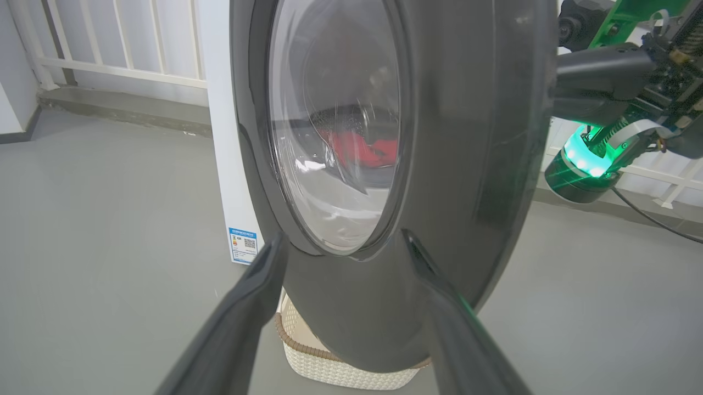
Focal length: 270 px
> how far away is the spot at (x=513, y=345) from the camera in this shot
Round it. Answer in a sentence.
The depth at the spot at (x=513, y=345) is 63 centimeters.
> For the log: distance between the spot at (x=175, y=192) and the spot at (x=547, y=306)? Round it. Answer in a sentence.
The spot at (x=547, y=306) lies at a distance from the spot at (x=175, y=192) of about 126 centimeters.
> Tell me how far into the scene the spot at (x=565, y=306) sits, measured from the camera. Round it. Answer in a sentence.
The spot at (x=565, y=306) appears at a camera distance of 76 centimeters.
> Tell me the distance between the camera and the spot at (x=161, y=75). Round it. Answer in a sentence.
By my estimate, the spot at (x=161, y=75) is 131 centimeters from the camera.
> Where along the depth axis is the spot at (x=547, y=306), counting from the camera? Round it. Answer in a sentence.
The spot at (x=547, y=306) appears at a camera distance of 75 centimeters.
> Which sits in front relative to the camera, the spot at (x=175, y=192) or the spot at (x=631, y=340)? Answer in a sentence.
Between the spot at (x=175, y=192) and the spot at (x=631, y=340), the lens is nearest to the spot at (x=631, y=340).
